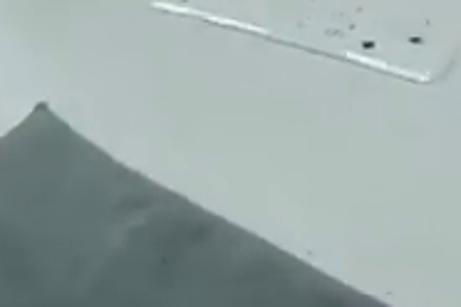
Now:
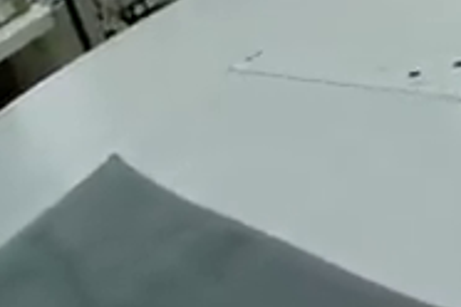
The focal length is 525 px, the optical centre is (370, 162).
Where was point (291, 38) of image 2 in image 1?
out of view
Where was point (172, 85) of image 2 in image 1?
[98, 19]
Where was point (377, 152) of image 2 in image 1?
[335, 133]
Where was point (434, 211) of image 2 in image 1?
[401, 209]
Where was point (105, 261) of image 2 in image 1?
[45, 234]
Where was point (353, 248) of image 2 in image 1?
[321, 243]
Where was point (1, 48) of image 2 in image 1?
out of view
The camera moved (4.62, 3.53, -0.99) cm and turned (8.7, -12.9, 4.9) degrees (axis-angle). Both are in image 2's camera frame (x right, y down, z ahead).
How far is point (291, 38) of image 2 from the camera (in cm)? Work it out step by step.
Same point in image 1: out of view, so can't triangulate
Depth by eye ≈ 54.9 cm
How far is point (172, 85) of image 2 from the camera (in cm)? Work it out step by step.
Same point in image 1: (98, 19)
Lens distortion: too large to triangulate
Depth by eye ≈ 53.7 cm
